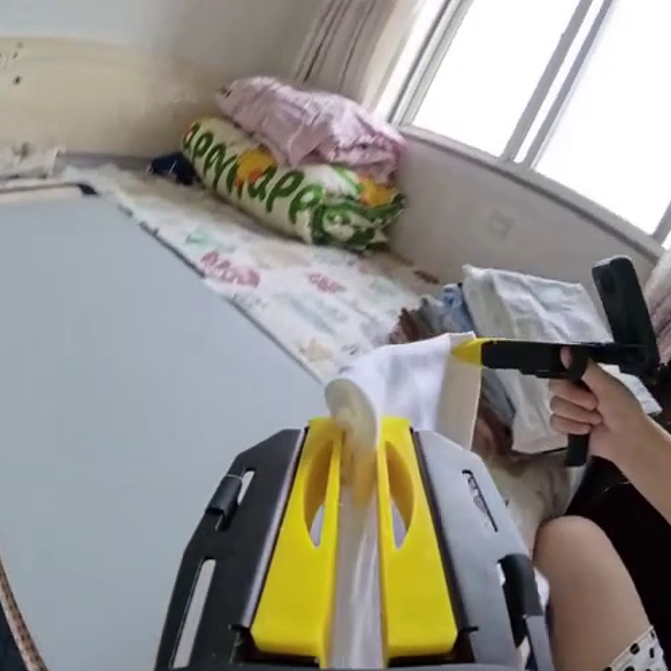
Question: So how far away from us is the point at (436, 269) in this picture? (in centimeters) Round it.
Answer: Looks like 160 centimeters.

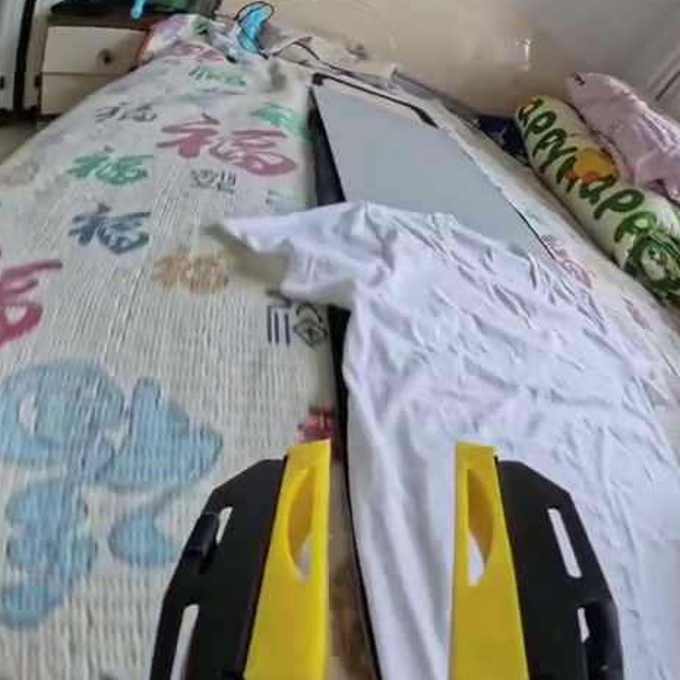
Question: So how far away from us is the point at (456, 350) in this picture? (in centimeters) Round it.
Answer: Looks like 40 centimeters.

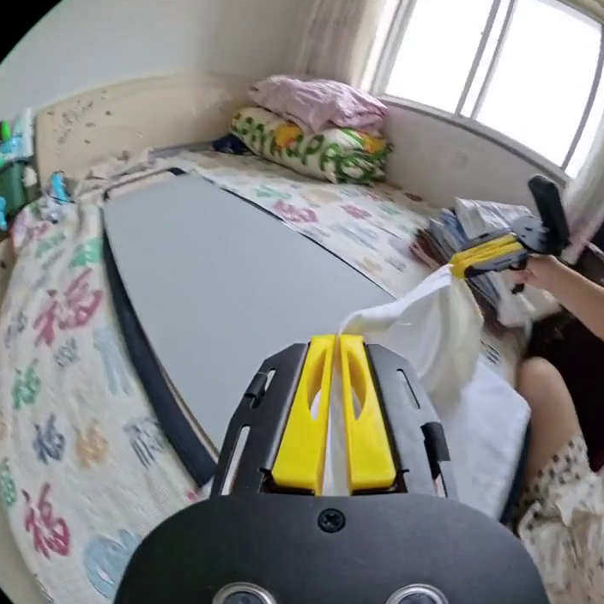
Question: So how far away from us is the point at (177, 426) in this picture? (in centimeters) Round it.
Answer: Looks like 28 centimeters.

